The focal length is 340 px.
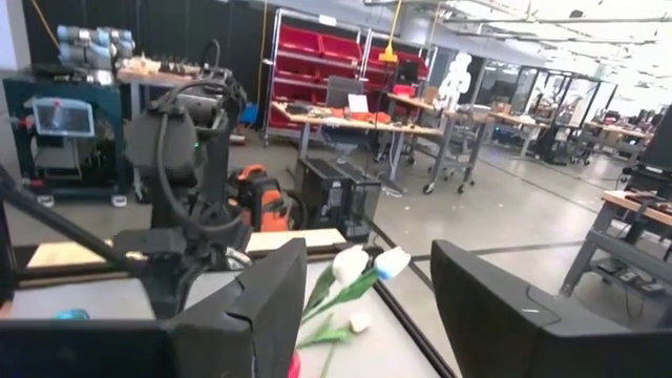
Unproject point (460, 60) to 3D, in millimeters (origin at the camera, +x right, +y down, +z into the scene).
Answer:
(1288, -1371, 3541)

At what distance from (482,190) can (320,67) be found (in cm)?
264.9

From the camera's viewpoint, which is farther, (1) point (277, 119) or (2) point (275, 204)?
(1) point (277, 119)

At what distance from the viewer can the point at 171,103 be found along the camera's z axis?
353 millimetres

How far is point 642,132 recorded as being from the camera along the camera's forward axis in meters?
5.021

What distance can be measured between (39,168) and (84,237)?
233.2 centimetres

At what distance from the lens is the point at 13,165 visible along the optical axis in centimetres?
258.1

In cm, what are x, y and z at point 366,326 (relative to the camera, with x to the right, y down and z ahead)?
(6.0, 27.7, 69.7)

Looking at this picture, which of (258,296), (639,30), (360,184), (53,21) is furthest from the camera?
(639,30)

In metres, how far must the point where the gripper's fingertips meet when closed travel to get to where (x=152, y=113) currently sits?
0.316

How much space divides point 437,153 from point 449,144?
449 millimetres

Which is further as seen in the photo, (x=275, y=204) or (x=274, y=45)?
(x=274, y=45)

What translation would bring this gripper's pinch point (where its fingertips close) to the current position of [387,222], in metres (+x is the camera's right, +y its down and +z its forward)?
(0.456, 0.268, 3.040)

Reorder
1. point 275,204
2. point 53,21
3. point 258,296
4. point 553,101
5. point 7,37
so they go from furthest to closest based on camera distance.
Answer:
point 553,101 → point 7,37 → point 53,21 → point 275,204 → point 258,296

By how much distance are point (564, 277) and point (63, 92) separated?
12.782ft

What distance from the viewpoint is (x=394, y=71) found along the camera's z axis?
15.618ft

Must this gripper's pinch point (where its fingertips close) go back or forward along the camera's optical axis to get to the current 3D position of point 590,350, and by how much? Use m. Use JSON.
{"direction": "back", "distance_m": 0.062}

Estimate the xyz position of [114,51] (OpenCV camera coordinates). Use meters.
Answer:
(-1.589, -0.993, 2.397)

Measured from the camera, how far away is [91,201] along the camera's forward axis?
2.475m

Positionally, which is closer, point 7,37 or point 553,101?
point 7,37

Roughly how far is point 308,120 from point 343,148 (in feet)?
2.658

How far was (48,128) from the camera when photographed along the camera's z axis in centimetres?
214.7

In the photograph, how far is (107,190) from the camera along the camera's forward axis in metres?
2.488

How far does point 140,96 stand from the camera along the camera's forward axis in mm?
2459

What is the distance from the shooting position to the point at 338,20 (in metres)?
4.536

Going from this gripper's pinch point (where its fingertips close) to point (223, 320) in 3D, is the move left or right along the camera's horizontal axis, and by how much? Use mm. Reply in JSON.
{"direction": "left", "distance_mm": 30}

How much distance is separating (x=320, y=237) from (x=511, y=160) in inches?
245.26
